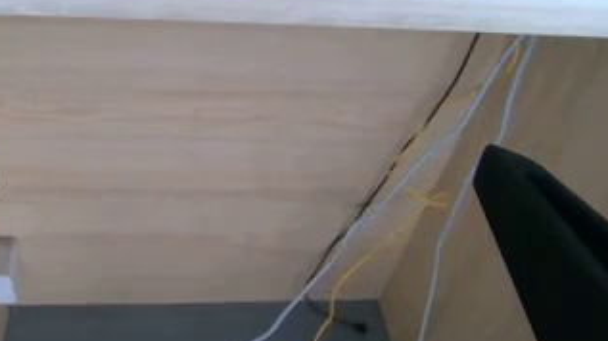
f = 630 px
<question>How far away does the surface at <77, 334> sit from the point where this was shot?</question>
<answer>111.0 centimetres.</answer>
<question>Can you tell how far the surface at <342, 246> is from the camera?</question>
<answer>117.2 centimetres.</answer>
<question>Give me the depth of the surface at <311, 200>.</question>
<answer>108.1 centimetres.</answer>
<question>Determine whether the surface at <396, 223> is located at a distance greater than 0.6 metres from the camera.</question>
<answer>Yes.</answer>
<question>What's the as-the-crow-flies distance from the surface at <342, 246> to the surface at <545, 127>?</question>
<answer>42.9 centimetres.</answer>
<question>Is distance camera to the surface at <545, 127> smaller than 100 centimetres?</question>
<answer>Yes.</answer>
